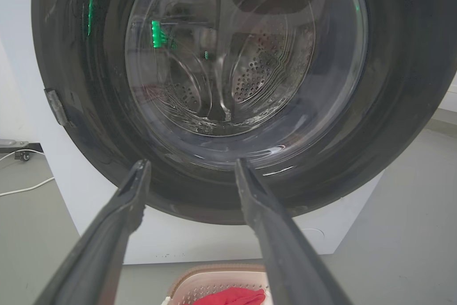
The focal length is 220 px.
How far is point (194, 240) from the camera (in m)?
0.486
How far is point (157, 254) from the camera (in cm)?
50.9
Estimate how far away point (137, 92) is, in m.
0.319
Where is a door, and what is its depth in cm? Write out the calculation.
Position in the image: (402, 110)
Opposite edges: (56, 111), (434, 111)
Apparent size = 434 - 56 = 378 px
Physical size ~ 48.8 cm
Depth = focal length * physical size / apparent size = 220 * 48.8 / 378 = 28.4 cm
